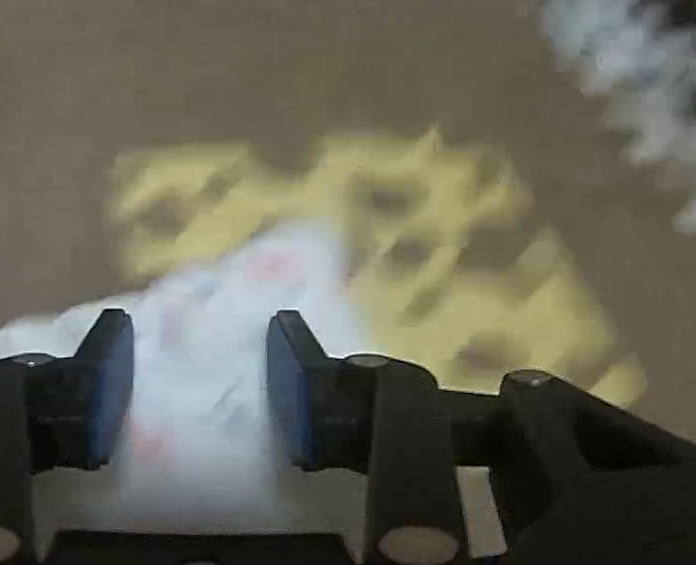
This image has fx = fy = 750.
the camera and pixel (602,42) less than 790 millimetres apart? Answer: yes
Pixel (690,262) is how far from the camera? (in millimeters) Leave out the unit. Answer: 265
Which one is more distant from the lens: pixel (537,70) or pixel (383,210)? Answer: pixel (537,70)
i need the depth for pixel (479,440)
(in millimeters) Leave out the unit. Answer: 100
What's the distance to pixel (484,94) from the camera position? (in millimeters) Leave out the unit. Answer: 303
